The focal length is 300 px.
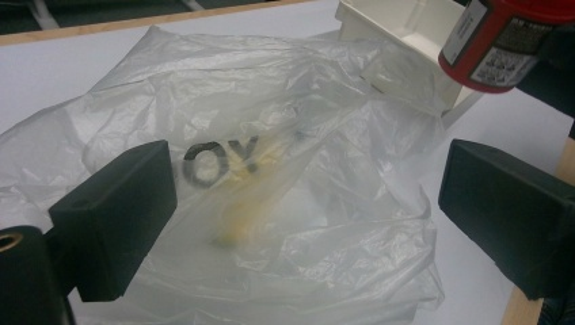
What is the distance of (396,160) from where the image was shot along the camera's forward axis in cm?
33.2

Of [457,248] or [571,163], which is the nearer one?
[457,248]

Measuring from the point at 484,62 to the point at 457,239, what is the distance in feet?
0.564

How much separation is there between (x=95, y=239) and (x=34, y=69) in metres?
0.333

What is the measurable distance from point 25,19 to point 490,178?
189.7cm

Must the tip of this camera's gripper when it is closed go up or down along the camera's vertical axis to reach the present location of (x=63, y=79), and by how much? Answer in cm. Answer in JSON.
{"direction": "up", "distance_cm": 8.5}

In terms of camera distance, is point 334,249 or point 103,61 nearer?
point 334,249

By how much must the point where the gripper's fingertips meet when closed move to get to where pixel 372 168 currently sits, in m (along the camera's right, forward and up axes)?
(0.077, 0.189, -0.004)

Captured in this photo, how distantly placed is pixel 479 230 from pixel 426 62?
0.333 m

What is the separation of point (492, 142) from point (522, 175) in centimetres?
42.7

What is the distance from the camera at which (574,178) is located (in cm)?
41.5

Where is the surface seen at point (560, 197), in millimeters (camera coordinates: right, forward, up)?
(56, 60, -7)

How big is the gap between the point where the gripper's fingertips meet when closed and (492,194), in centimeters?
5.7

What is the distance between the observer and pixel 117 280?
0.063 metres

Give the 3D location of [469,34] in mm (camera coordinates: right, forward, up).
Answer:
(126, 202, 89)

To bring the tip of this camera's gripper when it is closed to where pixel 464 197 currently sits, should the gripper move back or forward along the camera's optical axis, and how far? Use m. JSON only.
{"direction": "back", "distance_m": 0.026}

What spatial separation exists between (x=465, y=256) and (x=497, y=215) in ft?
0.808

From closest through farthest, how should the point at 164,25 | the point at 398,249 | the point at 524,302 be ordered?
the point at 398,249 → the point at 524,302 → the point at 164,25

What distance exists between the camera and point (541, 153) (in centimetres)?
43.5

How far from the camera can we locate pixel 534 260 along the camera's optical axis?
0.065 metres

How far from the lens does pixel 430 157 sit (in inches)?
14.22

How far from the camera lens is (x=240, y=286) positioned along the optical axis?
19.8 cm

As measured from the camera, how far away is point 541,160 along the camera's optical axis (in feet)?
1.392

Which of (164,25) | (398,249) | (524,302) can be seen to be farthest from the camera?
(164,25)

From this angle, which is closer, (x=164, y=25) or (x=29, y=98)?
(x=29, y=98)

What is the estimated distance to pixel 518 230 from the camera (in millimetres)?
69

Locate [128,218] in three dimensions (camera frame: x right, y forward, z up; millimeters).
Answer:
(-37, 68, -13)
